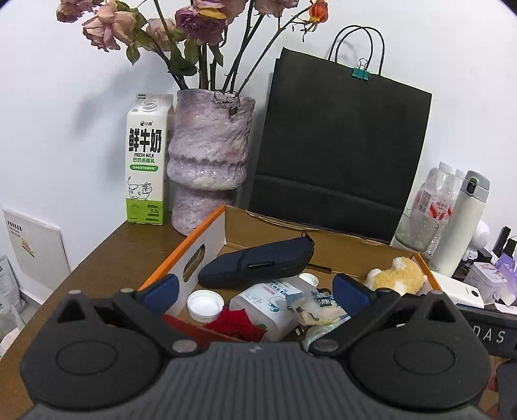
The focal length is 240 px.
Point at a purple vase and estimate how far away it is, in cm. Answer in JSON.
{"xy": [212, 123], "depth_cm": 31.5}
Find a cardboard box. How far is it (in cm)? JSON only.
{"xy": [230, 229], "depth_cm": 38.6}
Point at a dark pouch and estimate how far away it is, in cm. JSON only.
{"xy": [246, 267], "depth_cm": 25.4}
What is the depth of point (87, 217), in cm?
54.4
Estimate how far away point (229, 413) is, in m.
0.036
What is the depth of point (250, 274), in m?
0.252
